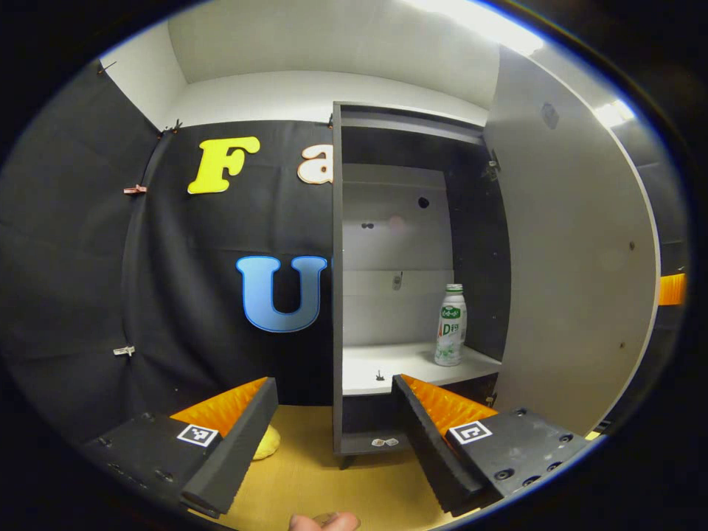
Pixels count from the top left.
| estimated depth of the spot at pixel (315, 253) (millimetres) | 830 |
| pixel of the green label | (450, 326) |
| the cabinet near (337, 295) depth value (millimetres) | 360 |
